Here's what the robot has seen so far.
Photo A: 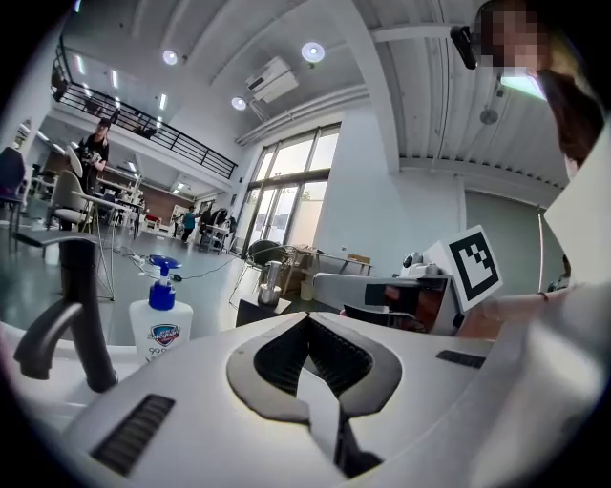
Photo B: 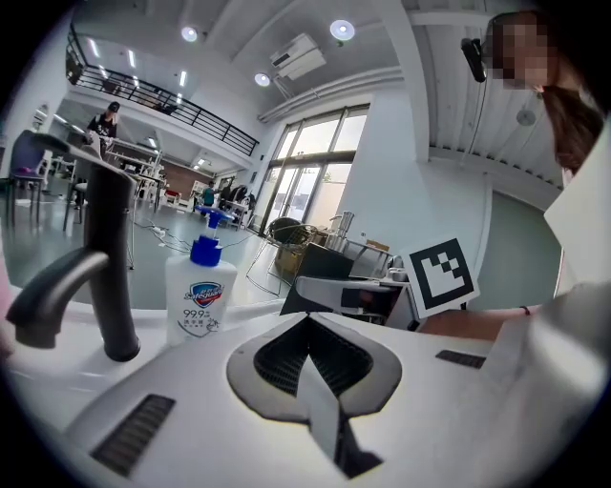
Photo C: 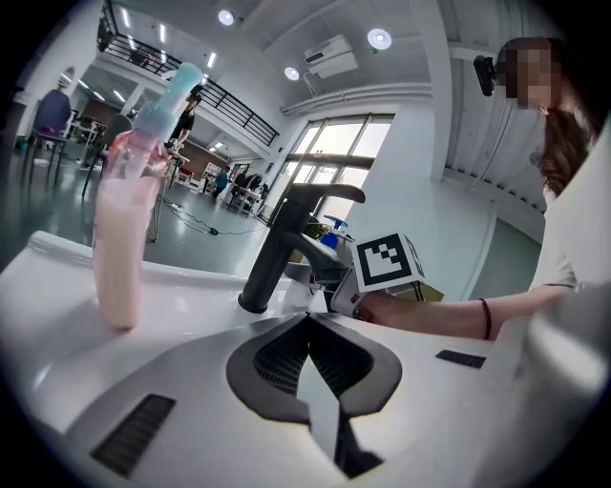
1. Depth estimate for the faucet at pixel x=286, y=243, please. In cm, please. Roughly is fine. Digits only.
16
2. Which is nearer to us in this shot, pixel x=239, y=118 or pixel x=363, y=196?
pixel x=363, y=196
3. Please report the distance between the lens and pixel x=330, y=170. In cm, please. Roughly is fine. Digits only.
365
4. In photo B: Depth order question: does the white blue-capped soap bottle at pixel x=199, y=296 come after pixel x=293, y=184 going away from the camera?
no
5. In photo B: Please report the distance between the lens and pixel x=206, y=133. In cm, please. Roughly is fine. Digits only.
362
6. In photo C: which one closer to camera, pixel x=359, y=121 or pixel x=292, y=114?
pixel x=359, y=121
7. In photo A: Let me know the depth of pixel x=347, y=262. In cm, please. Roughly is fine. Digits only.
183
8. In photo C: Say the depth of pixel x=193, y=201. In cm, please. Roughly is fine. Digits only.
249
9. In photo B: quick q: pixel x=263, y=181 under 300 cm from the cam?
no
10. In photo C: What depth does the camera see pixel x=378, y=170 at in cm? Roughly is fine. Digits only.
251
